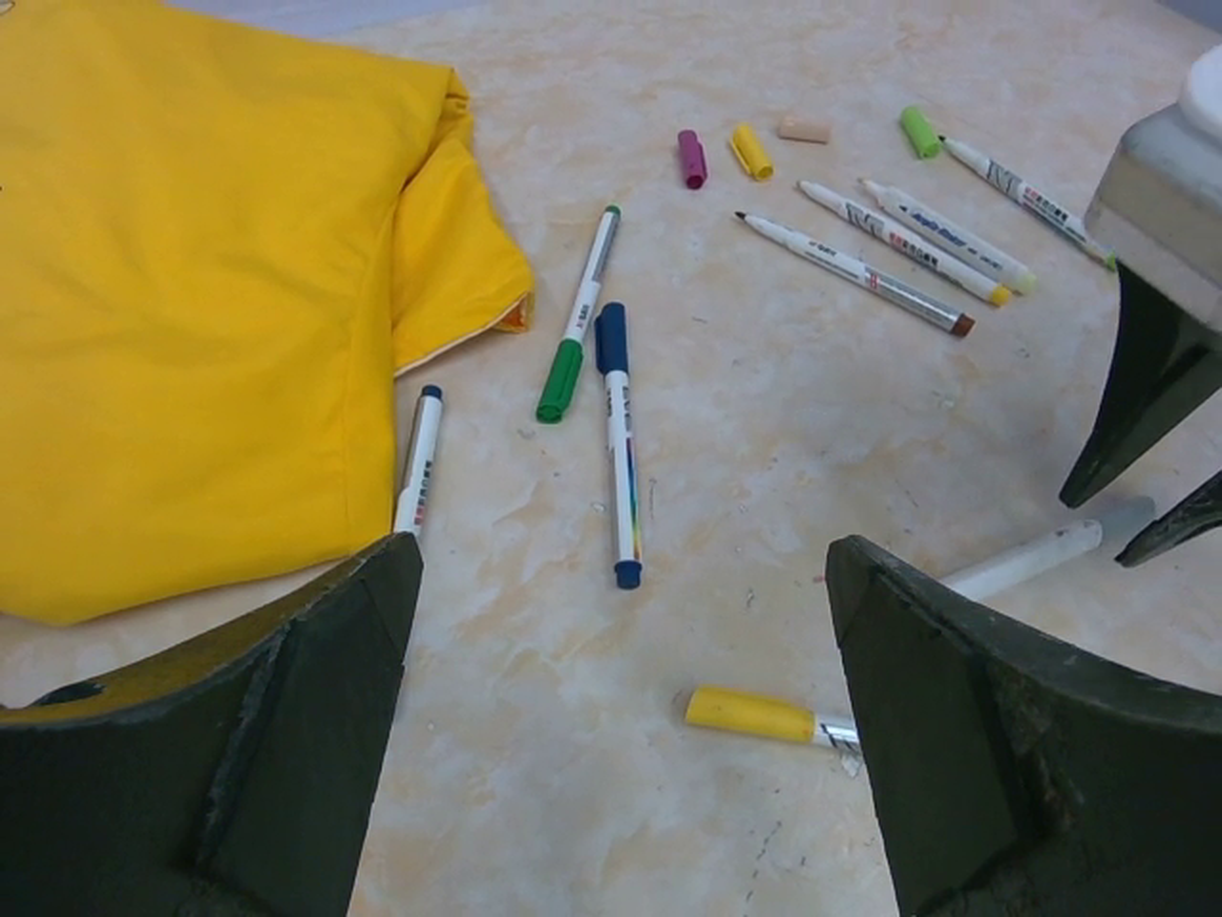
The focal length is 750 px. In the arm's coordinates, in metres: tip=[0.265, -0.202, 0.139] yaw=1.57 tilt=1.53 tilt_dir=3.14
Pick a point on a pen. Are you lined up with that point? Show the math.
Pen: pixel (566, 363)
Spot straight below the gripper: (613, 745)
Offset right in the image ≈ -0.023 m
Offset up in the image ≈ 0.157 m
Image right, in the arm's axes = (cos(yaw), sin(yaw)) = (cos(1.57), sin(1.57)) = (0.001, 1.000)
Image up, in the arm's axes = (-sin(yaw), cos(yaw)) = (-1.000, 0.001)
Move = offset right * image right + offset up * image up = -0.023 * (0.001, 1.000) + 0.157 * (-1.000, 0.001) = (-0.157, -0.023) m
New position = tip + move = (0.265, -0.202) + (-0.157, -0.023) = (0.108, -0.225) m
Distance to move = sqrt((-0.157)^2 + (-0.023)^2) = 0.159 m
Lined up (within 0.02 m)? 0.159 >= 0.02, so no
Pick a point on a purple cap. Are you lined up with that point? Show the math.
Purple cap: pixel (690, 144)
Spot straight below the gripper: (613, 745)
Offset right in the image ≈ 0.039 m
Offset up in the image ≈ 0.329 m
Image right, in the arm's axes = (cos(yaw), sin(yaw)) = (cos(1.57), sin(1.57)) = (0.001, 1.000)
Image up, in the arm's axes = (-sin(yaw), cos(yaw)) = (-1.000, 0.001)
Move = offset right * image right + offset up * image up = 0.039 * (0.001, 1.000) + 0.329 * (-1.000, 0.001) = (-0.329, 0.039) m
New position = tip + move = (0.265, -0.202) + (-0.329, 0.039) = (-0.064, -0.163) m
Distance to move = sqrt((-0.329)^2 + 0.039^2) = 0.331 m
Lined up (within 0.02 m)? 0.331 >= 0.02, so no
